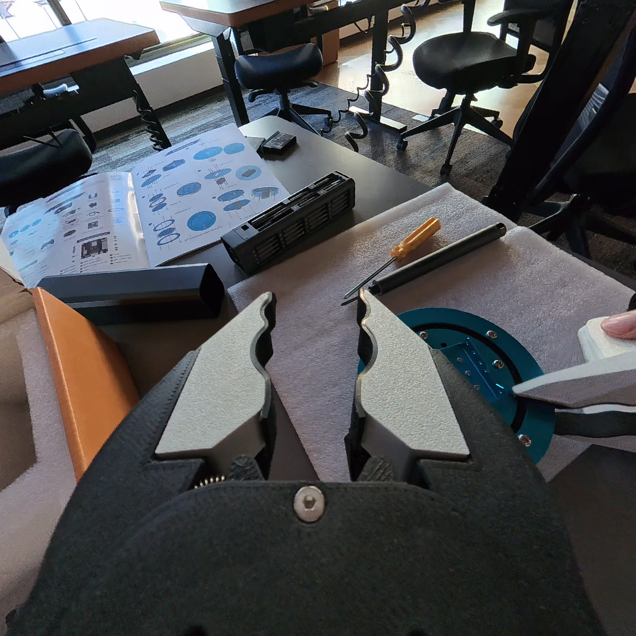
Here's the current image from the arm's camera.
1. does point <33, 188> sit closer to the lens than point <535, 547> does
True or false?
False
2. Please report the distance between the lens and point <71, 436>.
5.4 inches
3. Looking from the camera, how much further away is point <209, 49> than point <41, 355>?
88.8 inches
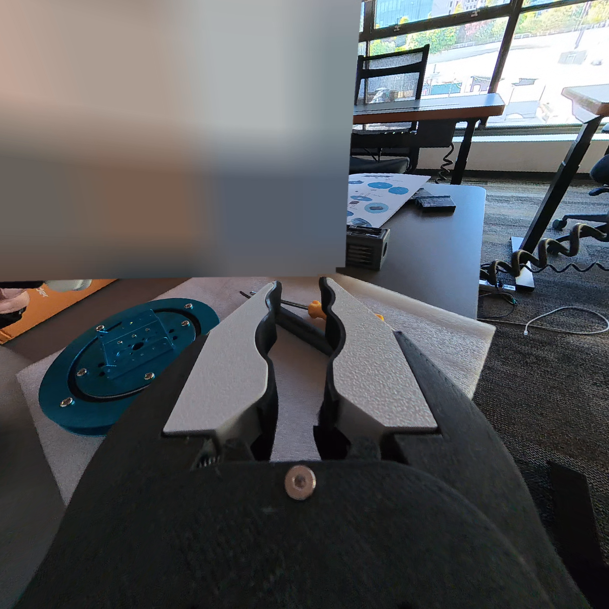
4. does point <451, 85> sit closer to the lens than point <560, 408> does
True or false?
False
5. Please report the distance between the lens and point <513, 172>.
99.2 inches
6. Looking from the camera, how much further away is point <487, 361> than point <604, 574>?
30.1 inches
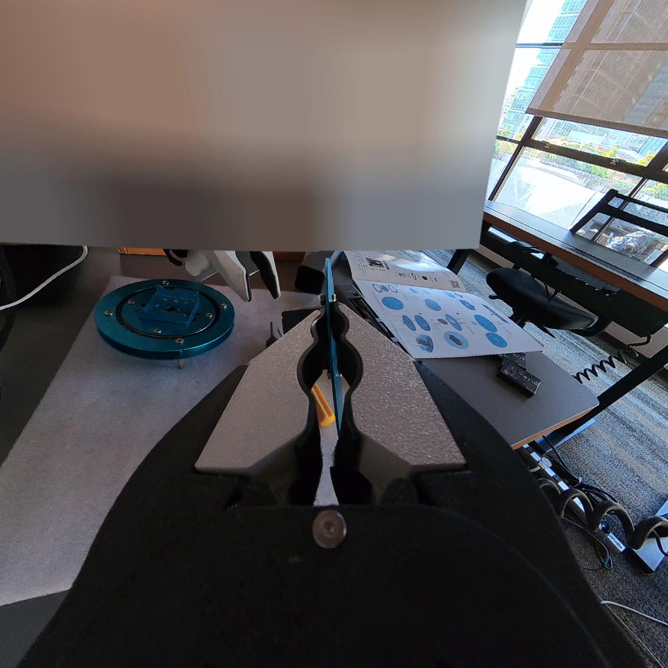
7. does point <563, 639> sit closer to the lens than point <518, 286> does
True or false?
True
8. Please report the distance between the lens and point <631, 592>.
35.9 inches
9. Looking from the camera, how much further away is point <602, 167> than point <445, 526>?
99.9 inches
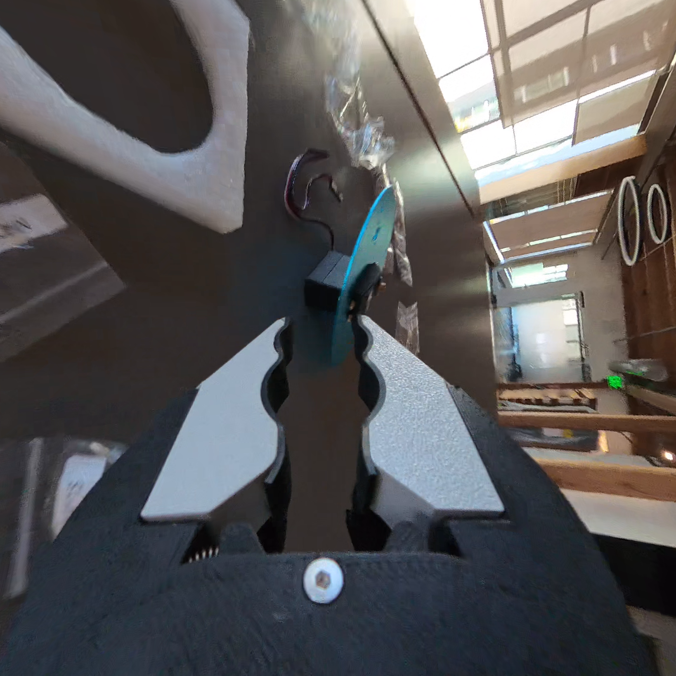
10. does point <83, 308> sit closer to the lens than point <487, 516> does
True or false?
False
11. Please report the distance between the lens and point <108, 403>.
4.4 inches
